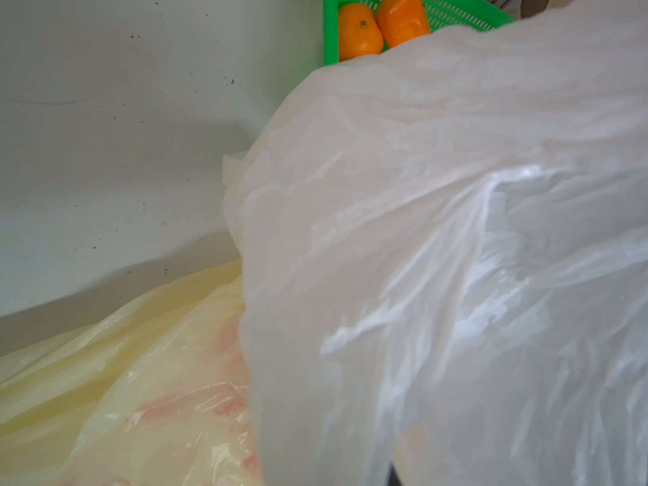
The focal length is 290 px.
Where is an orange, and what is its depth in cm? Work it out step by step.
Position in the image: (402, 13)
Endpoints: (378, 23), (423, 5)
Apparent size = √((423 - 378)² + (23 - 5)²) = 48 px
Actual size ≈ 5.8 cm
Depth = focal length × actual size / apparent size = 290 × 5.8 / 48 = 35.0 cm
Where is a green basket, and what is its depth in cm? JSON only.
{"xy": [453, 6], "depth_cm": 40.3}
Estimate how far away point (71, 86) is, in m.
0.266
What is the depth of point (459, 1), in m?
0.399
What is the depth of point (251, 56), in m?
0.349
